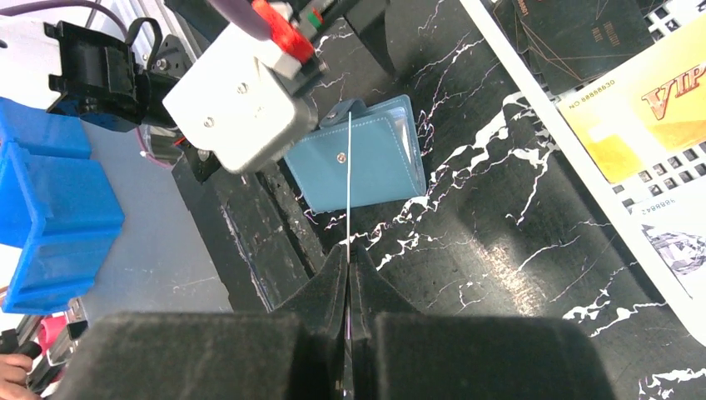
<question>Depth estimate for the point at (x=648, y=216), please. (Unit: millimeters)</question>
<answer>197 millimeters, roughly.</answer>
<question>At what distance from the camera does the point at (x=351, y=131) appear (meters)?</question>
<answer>Approximately 0.267 meters.</answer>
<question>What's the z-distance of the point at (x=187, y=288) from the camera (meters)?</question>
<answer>I'd say 0.464 meters.</answer>
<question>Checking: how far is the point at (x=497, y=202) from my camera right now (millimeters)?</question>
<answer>257 millimeters from the camera.</answer>
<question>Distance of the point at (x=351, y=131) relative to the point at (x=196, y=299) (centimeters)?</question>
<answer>That's roughly 32.5 centimeters.</answer>
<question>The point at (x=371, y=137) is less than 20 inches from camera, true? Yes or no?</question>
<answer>Yes</answer>
